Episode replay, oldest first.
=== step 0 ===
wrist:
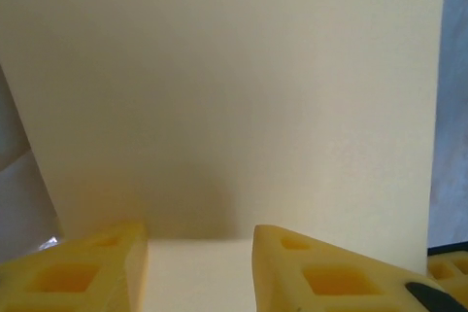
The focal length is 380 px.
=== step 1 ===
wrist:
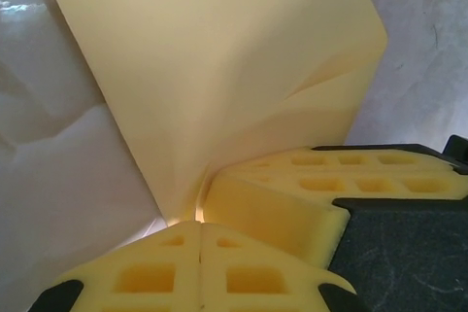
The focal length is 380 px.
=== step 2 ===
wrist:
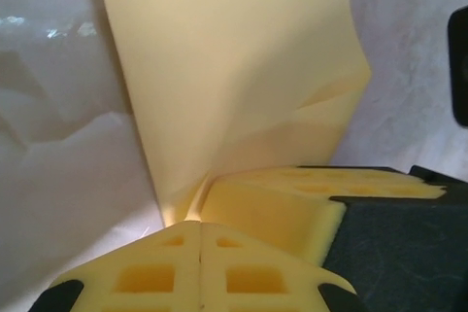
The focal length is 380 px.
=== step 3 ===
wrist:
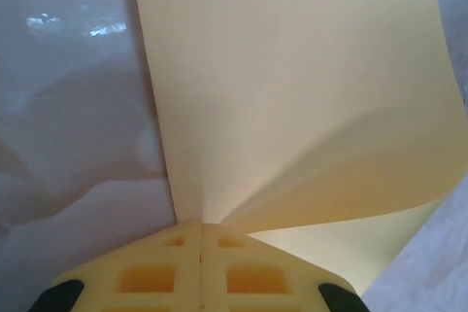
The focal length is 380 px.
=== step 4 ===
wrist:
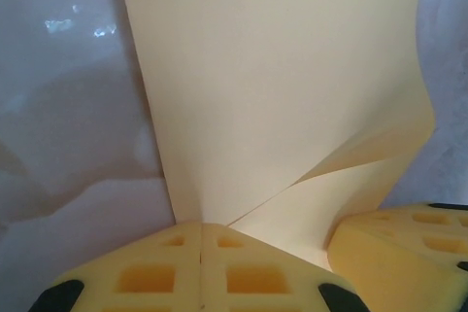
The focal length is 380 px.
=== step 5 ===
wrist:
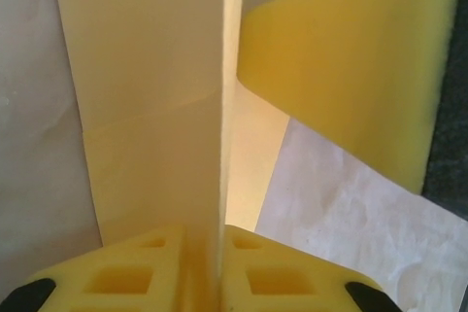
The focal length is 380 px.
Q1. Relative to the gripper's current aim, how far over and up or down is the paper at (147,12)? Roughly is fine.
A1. 13 millimetres left; 52 millimetres up

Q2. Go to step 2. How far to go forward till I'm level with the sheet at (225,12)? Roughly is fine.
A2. 34 millimetres

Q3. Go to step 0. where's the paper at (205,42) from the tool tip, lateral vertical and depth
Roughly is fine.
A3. 1 millimetre right; 44 millimetres up; 21 millimetres forward

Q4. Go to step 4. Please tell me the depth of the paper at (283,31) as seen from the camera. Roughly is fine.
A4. 92 millimetres

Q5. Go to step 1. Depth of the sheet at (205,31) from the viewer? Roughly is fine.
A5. 95 millimetres

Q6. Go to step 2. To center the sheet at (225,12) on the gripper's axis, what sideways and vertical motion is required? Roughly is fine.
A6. 6 millimetres right; 48 millimetres up

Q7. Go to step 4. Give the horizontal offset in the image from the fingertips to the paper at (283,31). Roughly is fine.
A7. 19 millimetres right

